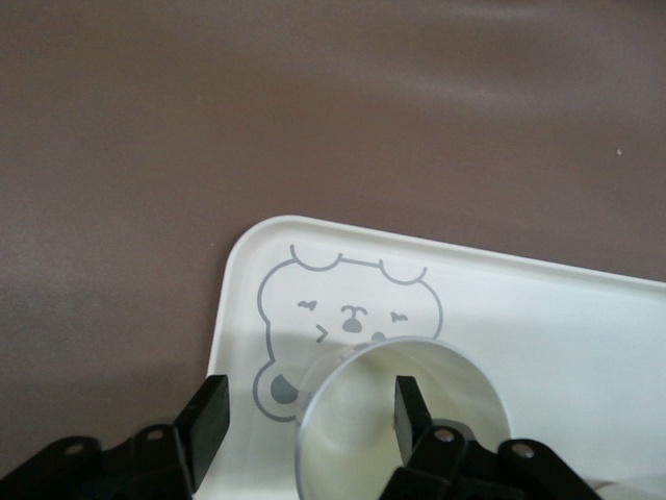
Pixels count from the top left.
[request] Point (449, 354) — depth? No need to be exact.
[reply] Depth: 18 cm.
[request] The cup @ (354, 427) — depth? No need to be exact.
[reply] Depth: 21 cm.
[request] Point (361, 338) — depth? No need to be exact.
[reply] Depth: 22 cm.
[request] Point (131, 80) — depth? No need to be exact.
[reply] Depth: 21 cm.
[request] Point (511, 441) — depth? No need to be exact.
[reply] Depth: 11 cm.
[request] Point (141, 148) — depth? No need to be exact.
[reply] Depth: 21 cm.
